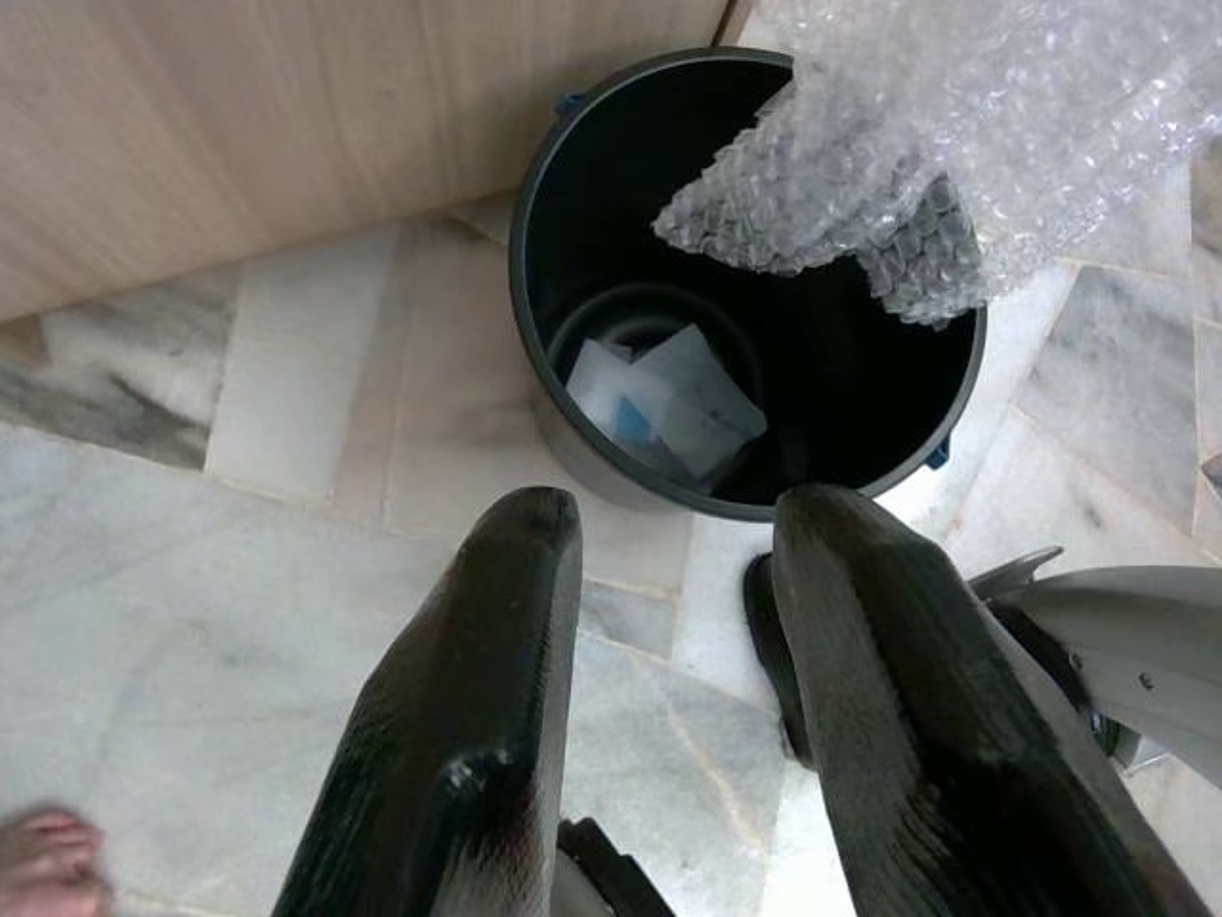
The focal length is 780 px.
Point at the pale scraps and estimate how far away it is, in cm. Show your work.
Location: (659, 398)
Edge pixels: (604, 339), (736, 458)
Size in the image = sqrt((736 - 604)^2 + (458 - 339)^2) = 178 px
True size ≈ 16.2 cm
Distance = focal length * true size / size in the image = 780 * 16.2 / 178 = 71.0 cm
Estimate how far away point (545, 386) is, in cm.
42.0
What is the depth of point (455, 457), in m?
0.684
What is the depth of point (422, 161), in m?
0.547
